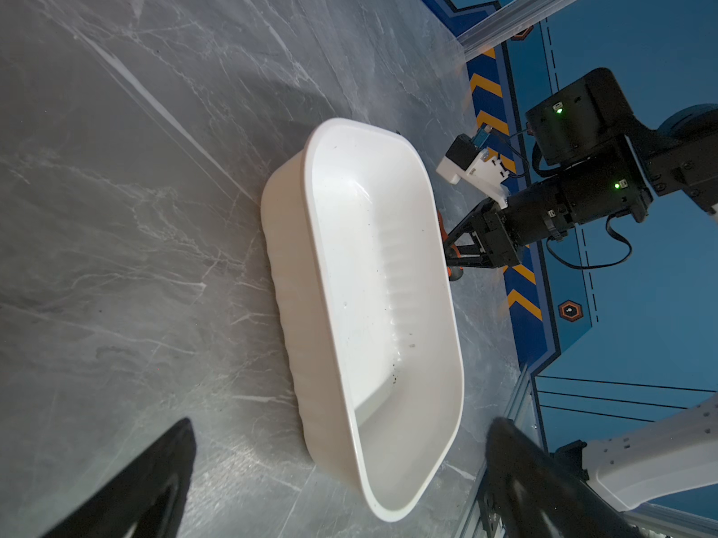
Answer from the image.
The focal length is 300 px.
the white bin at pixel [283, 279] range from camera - 0.194m
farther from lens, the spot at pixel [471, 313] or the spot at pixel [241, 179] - The spot at pixel [471, 313]
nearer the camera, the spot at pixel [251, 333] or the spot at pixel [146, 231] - The spot at pixel [146, 231]
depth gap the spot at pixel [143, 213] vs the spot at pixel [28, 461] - 0.040m
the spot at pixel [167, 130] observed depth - 0.168m
